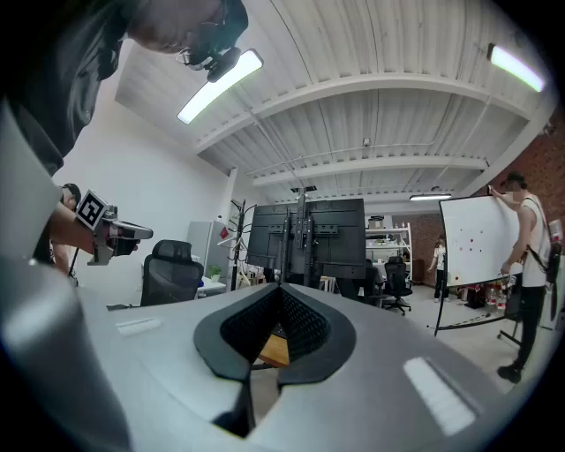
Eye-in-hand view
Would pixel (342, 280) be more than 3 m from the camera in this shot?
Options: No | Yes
No
